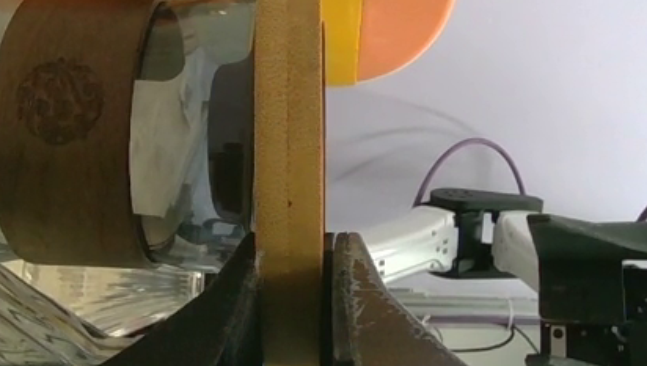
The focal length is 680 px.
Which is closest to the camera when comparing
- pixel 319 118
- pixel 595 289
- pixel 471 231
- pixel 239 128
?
pixel 319 118

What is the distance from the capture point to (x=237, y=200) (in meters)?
0.147

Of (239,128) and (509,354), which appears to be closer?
(239,128)

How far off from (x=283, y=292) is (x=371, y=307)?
0.68 inches

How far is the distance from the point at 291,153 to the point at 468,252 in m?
0.656

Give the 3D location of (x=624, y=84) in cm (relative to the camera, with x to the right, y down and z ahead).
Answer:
(37.5, -12.3, 82.2)

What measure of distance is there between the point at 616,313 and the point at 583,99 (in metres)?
0.492

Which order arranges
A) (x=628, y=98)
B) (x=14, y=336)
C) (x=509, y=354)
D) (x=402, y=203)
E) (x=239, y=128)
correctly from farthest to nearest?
(x=509, y=354) > (x=402, y=203) > (x=628, y=98) > (x=14, y=336) > (x=239, y=128)

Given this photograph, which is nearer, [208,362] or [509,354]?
[208,362]

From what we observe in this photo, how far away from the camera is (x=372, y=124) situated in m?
0.863

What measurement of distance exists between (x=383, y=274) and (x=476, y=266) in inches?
5.48

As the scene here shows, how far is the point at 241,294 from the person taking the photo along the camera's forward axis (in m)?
0.111

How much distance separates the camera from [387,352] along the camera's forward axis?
88 millimetres

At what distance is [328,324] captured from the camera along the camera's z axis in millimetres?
114

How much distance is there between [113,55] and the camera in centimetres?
14.2

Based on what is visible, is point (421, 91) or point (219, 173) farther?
point (421, 91)

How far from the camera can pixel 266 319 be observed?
117 mm

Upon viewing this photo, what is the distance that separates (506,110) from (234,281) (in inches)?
30.62

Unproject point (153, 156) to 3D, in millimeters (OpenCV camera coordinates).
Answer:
(-36, -6, 142)

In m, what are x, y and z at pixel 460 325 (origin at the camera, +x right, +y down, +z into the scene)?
(0.194, 0.201, 0.964)

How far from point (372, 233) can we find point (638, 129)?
1.334ft

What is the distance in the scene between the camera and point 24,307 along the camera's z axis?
24.7cm

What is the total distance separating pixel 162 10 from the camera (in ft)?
0.504
